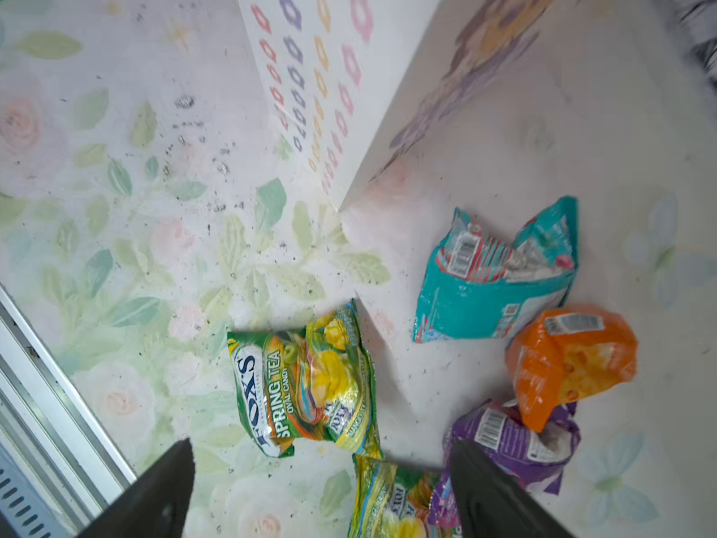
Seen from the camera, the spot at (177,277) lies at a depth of 282 millimetres.
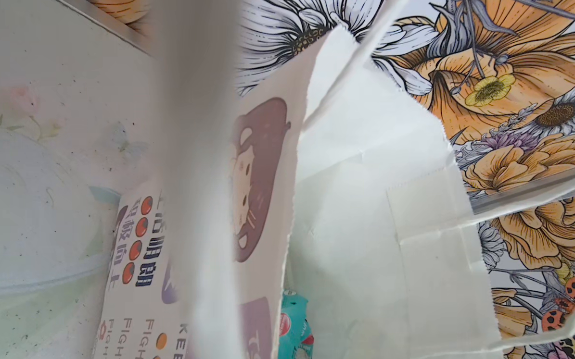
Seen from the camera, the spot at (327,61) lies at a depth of 161 millimetres.
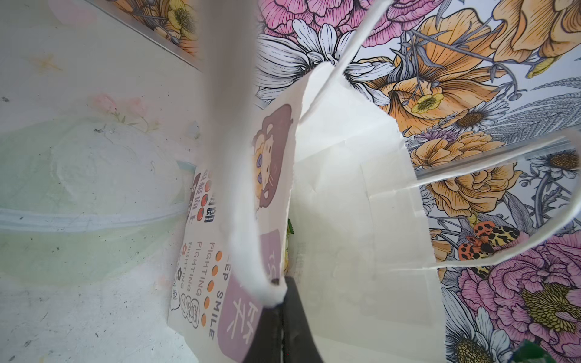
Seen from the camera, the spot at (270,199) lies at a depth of 115 millimetres.
